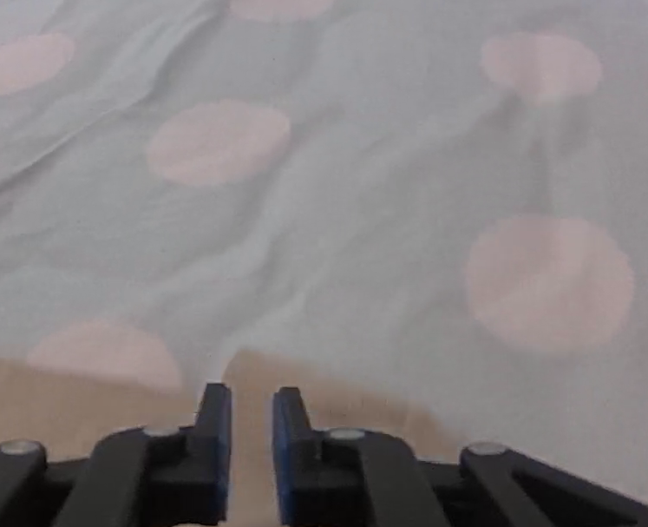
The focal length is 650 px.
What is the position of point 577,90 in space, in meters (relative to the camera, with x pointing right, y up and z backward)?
(0.141, 0.093, -0.330)

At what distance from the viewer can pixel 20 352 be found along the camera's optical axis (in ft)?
0.81

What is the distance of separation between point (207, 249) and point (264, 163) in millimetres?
57

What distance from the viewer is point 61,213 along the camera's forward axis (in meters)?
0.30

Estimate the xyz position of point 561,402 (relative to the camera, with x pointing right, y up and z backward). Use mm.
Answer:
(87, -50, -221)

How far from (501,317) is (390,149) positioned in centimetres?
10.4

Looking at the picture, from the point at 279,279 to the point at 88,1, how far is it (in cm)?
31.4

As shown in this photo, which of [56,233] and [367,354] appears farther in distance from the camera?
[56,233]

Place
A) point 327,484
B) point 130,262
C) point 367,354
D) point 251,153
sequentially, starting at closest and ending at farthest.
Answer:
point 327,484, point 367,354, point 130,262, point 251,153

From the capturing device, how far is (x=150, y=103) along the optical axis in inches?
13.68

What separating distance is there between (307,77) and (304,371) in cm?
19.0

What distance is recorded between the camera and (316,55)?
0.36 metres

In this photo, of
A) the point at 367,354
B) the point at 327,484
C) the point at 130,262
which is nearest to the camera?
the point at 327,484

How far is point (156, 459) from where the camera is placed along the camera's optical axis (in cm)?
9.3

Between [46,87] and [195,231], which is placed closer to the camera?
[195,231]

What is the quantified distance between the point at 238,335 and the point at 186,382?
0.090 ft

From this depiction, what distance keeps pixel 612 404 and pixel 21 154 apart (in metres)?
0.32

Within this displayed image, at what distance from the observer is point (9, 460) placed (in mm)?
80

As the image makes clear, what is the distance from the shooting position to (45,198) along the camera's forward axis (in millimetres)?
306

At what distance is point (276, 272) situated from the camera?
267 mm

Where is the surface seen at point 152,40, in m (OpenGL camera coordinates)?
(-0.109, 0.145, -0.391)

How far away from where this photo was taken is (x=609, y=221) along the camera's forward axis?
27.2 centimetres
